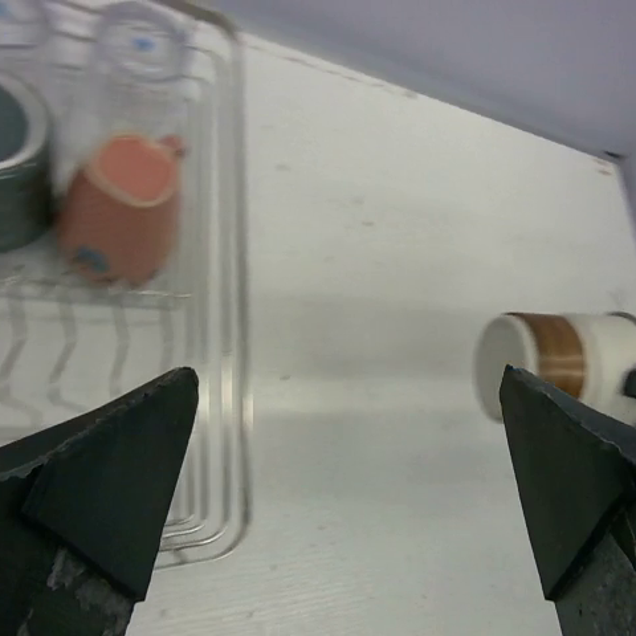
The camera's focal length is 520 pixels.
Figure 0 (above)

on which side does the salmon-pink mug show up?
left
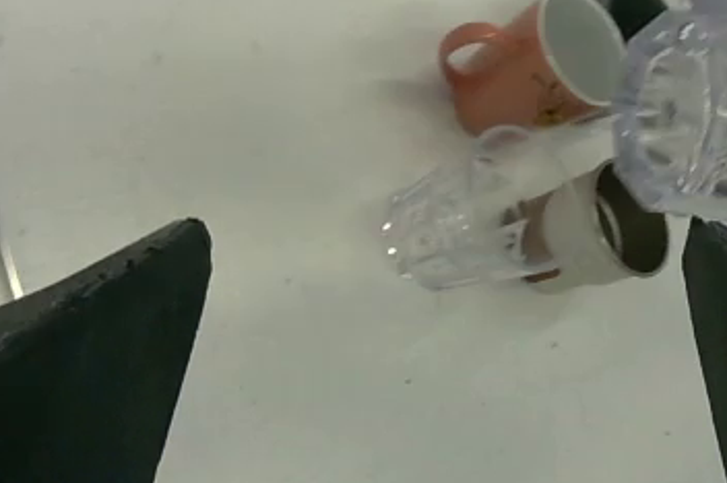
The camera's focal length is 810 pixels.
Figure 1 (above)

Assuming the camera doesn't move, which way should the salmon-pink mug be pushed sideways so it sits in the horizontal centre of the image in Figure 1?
left
